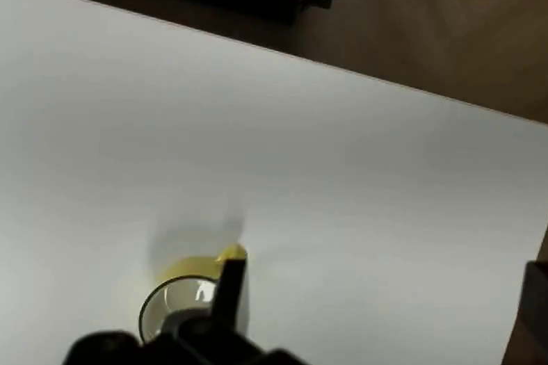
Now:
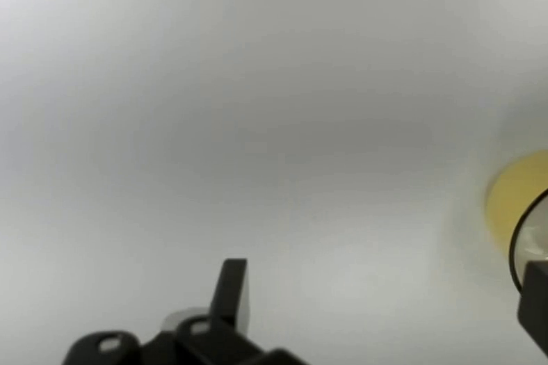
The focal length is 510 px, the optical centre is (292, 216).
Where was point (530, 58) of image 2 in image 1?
[148, 208]
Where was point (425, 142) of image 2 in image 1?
[101, 272]
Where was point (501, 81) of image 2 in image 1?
[136, 225]
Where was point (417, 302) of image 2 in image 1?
out of view
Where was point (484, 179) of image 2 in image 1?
[149, 286]
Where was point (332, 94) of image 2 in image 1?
[26, 256]
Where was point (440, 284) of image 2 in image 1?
hidden
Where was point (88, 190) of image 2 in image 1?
out of view
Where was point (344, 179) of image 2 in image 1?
[54, 309]
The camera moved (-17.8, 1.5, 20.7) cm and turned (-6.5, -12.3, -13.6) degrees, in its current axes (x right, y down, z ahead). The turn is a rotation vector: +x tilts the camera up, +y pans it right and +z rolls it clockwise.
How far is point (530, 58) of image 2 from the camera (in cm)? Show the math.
Same point in image 1: (148, 208)
Lens distortion: small
With the camera's turn undone = (148, 208) rotated by (6.5, 12.3, 13.6) degrees = (272, 131)
Disparity in x = 272 − 530 = -258 px
Pixels from centre = 272 − 292 = -20 px
Depth = (focal length × move right − pixels from centre × move ahead) / disparity = (510 × (-17.8) − (-20) × 20.7) / (-258) = (-9078 − (-414)) / (-258) = -8664 / (-258) = 33.6 cm
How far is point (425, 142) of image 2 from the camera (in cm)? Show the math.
Same point in image 1: (101, 272)
Lens distortion: small
With the camera's turn undone = (101, 272) rotated by (6.5, 12.3, 13.6) degrees = (217, 181)
Disparity in x = 217 − 425 = -208 px
Pixels from centre = 217 − 292 = -75 px
Depth = (focal length × move right − pixels from centre × move ahead) / disparity = (510 × (-17.8) − (-75) × 20.7) / (-208) = (-9078 − (-1552.5)) / (-208) = -7525.5 / (-208) = 36.2 cm
